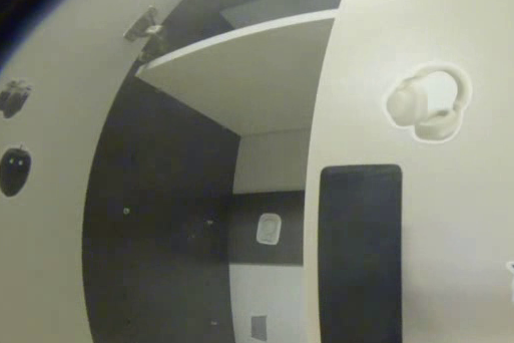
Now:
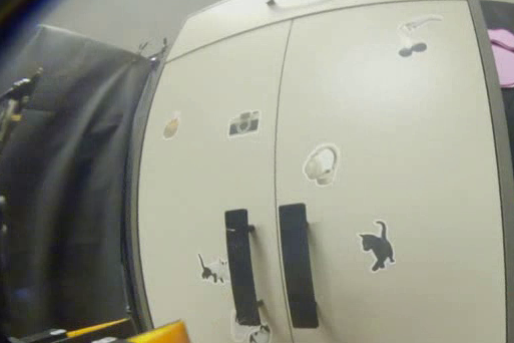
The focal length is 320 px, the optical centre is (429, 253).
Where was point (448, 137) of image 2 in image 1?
out of view
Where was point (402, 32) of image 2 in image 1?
out of view
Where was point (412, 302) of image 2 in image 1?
out of view
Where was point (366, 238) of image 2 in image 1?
out of view
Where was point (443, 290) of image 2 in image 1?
out of view
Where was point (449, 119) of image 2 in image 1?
out of view
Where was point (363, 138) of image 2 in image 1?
out of view
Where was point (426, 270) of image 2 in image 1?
out of view
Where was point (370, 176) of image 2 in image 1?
out of view
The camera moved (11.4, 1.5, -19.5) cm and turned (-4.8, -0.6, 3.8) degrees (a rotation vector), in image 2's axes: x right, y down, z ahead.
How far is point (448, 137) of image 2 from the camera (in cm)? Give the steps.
Match in image 1: out of view, so can't triangulate
Depth by eye ≈ 32.7 cm
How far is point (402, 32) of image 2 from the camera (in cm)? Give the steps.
Match in image 1: out of view, so can't triangulate
Depth by eye ≈ 31.2 cm
